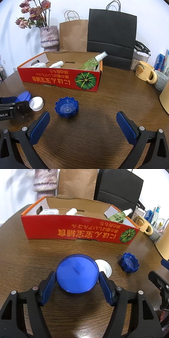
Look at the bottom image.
Tell me the distance between the camera and the red cardboard box at (77, 232).
Answer: approx. 180 millimeters
Looking at this photo, would you say point (104, 193) is nearer to the camera than the white cap at (104, 267)?
Answer: no
Point (66, 194) vs point (109, 316): is the first one nearer the camera?
Answer: no
Relative to the round blue lid at (77, 273), how far back does point (26, 249) sit?
Answer: approx. 34 millimeters
Estimate the distance from the camera to point (47, 192).
Answer: approx. 284 millimeters
i need the depth for point (84, 234)
Answer: approx. 189 millimeters
What distance separates point (30, 260) from the camera?
Answer: approx. 135 millimeters
